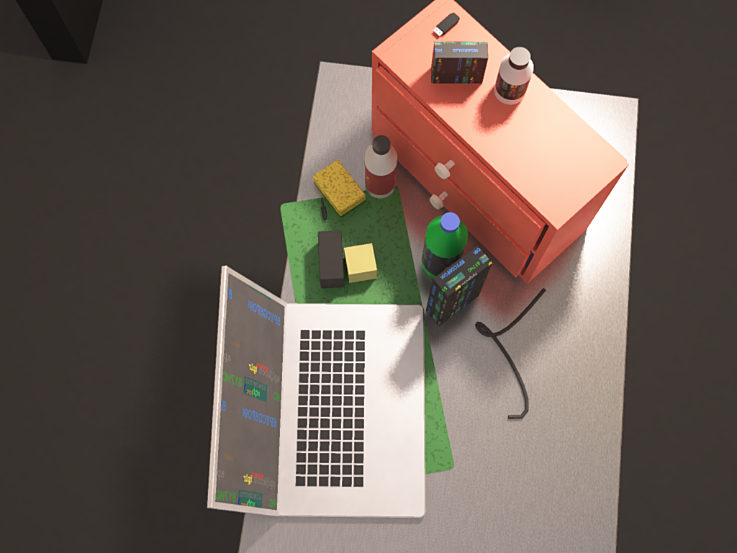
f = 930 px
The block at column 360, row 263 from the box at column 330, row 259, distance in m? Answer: Roughly 0.05 m in a straight line.
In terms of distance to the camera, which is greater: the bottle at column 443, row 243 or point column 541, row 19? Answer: Point column 541, row 19 is the more distant one.
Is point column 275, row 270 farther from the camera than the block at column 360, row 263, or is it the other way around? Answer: Looks like point column 275, row 270.
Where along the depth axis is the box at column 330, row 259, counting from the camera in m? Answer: I'd say 1.60 m.
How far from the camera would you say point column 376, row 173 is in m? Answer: I'd say 1.59 m.
